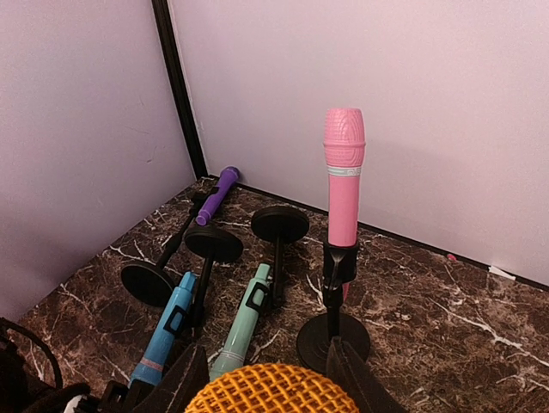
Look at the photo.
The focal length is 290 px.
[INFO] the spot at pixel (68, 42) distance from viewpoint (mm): 464
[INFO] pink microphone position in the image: (344, 172)
